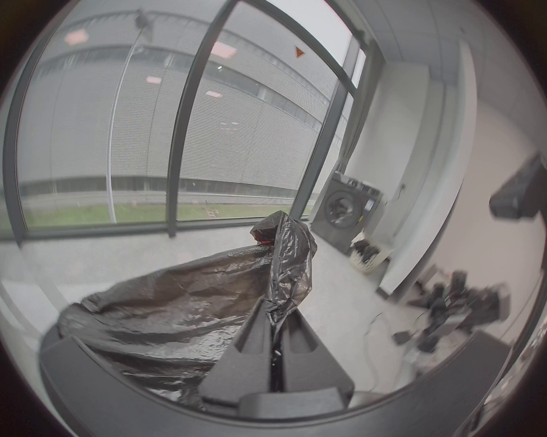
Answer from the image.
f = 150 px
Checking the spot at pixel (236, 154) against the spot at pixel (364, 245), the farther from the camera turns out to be the spot at pixel (364, 245).
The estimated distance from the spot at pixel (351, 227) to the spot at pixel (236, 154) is 1.41 m.
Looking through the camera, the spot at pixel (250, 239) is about 1.30 m away.
